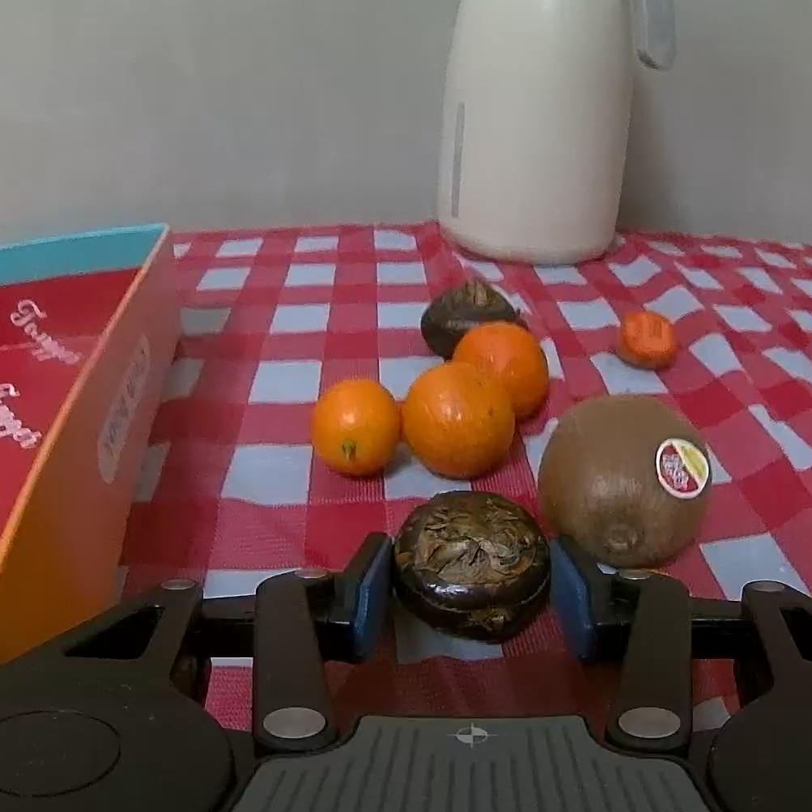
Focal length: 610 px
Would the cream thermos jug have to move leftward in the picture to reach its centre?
Yes
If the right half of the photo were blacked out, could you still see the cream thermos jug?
No
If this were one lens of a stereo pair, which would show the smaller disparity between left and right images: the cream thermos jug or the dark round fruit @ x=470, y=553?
The cream thermos jug
